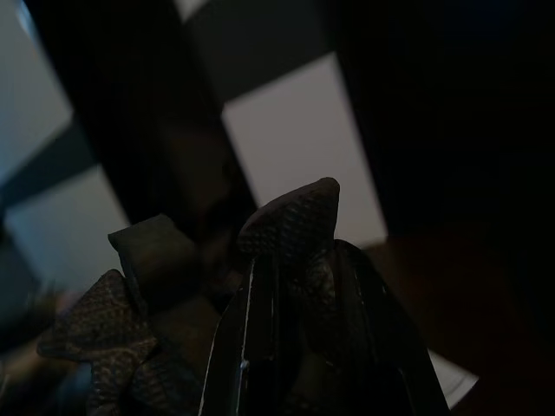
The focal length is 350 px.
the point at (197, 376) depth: 9 cm
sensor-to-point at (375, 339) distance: 7 cm
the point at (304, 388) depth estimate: 8 cm
